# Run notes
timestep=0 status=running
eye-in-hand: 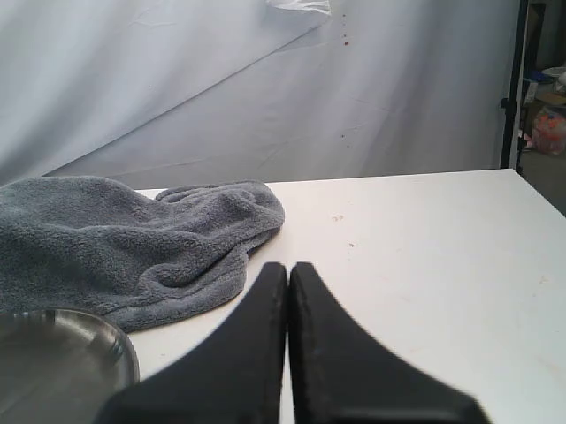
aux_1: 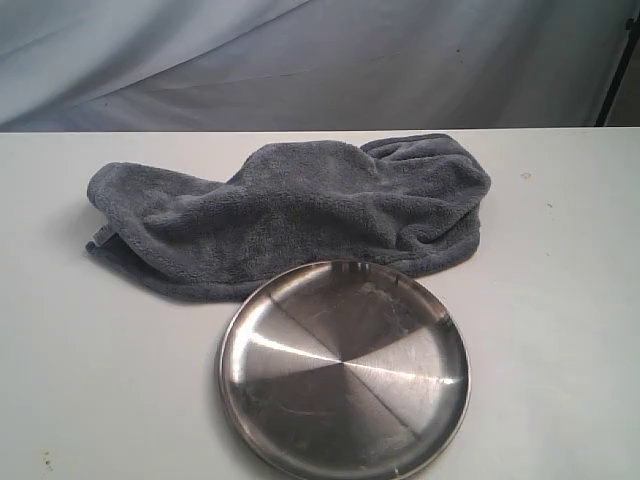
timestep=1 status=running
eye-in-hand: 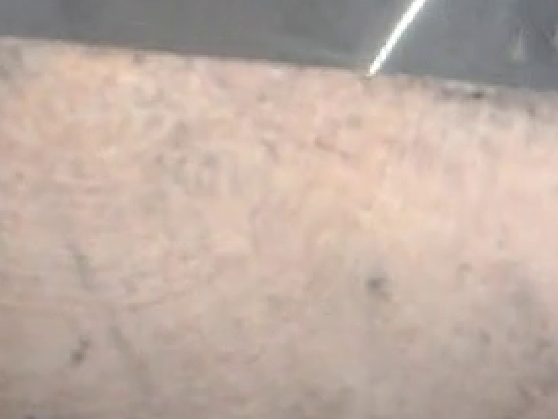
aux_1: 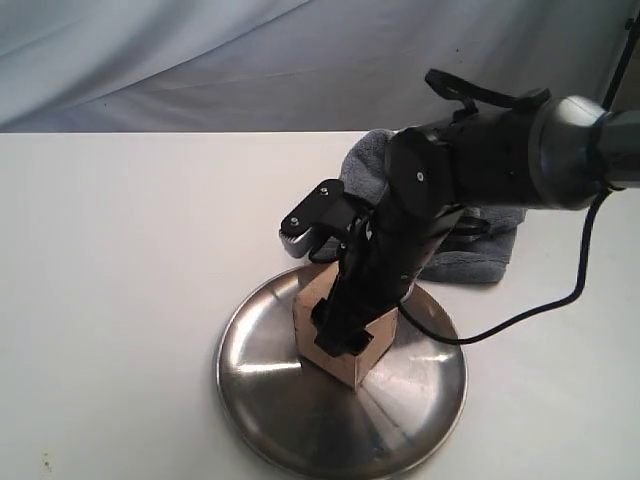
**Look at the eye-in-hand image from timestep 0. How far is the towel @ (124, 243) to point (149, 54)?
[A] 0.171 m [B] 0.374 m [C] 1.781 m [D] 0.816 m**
[D]

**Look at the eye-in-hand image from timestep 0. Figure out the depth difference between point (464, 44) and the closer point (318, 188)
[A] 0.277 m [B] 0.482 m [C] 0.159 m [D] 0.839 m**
[B]

